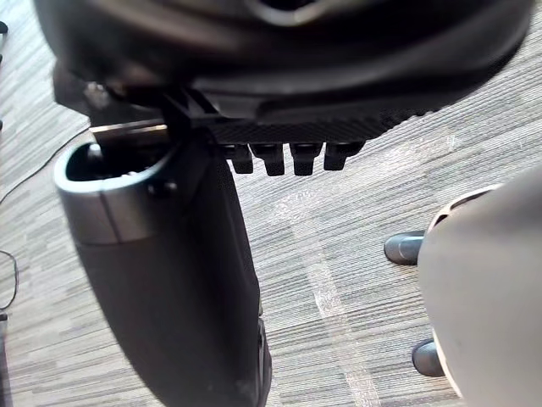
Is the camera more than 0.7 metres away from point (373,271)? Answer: no
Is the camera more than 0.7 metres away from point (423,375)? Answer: no
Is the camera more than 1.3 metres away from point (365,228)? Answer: no
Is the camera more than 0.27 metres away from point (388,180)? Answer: yes
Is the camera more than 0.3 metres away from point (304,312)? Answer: yes
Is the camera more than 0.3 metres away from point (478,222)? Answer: no
